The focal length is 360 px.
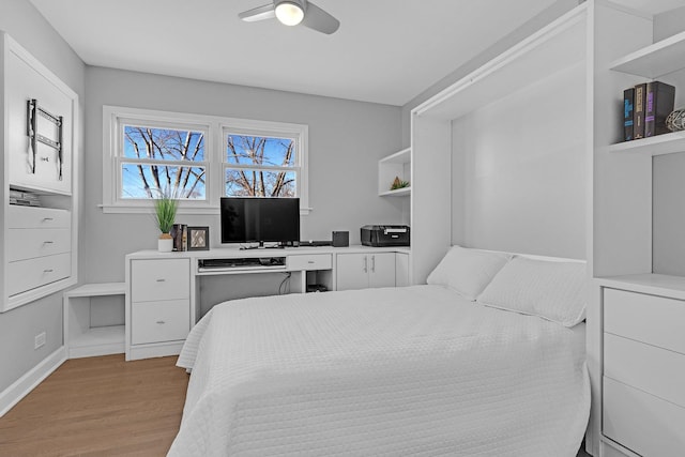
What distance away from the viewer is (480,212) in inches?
119

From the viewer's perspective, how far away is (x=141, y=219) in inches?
137

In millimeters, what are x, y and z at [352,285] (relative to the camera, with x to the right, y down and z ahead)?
(98, 548, 3502)

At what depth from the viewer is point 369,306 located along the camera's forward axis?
218cm

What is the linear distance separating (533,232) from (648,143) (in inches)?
42.9

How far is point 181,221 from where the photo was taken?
3.58 metres

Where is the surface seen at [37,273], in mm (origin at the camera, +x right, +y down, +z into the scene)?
(-2083, 308, 2482)

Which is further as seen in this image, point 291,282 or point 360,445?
point 291,282

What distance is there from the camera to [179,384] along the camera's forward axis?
2.47 m

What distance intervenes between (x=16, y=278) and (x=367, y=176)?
10.5ft

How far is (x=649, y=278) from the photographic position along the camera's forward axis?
1.61m

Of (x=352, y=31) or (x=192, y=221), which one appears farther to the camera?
(x=192, y=221)

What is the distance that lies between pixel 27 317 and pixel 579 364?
10.7 feet

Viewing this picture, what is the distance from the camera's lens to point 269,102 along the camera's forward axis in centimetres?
387

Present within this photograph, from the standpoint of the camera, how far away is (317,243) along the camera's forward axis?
3840mm

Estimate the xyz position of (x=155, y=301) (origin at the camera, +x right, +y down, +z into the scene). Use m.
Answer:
(-1.54, 0.60, 2.98)

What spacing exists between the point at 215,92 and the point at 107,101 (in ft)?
3.17

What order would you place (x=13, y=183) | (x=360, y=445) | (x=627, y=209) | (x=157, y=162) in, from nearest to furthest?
(x=360, y=445) < (x=627, y=209) < (x=13, y=183) < (x=157, y=162)

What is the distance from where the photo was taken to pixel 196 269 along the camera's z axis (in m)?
3.09

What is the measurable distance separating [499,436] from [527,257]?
1322mm

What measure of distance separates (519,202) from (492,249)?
18.0 inches

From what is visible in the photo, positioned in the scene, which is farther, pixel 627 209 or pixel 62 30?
pixel 62 30

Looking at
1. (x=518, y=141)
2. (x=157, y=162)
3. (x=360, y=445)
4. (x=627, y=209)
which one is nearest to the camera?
(x=360, y=445)
